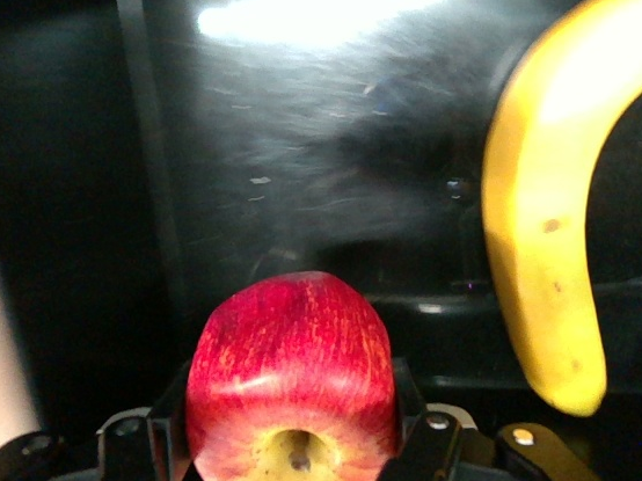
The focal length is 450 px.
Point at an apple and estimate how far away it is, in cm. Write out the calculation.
Position in the image: (291, 372)
Opposite edges: (189, 376), (393, 376)
Span in pixels = 393 − 189 = 204 px
Physical span ≈ 6.0 cm
Depth = focal length × physical span / span in pixels = 450 × 6.0 / 204 = 13.2 cm
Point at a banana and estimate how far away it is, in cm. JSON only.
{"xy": [544, 252], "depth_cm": 18.0}
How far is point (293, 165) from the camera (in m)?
0.221
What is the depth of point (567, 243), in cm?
17.8
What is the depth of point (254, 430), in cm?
12.2
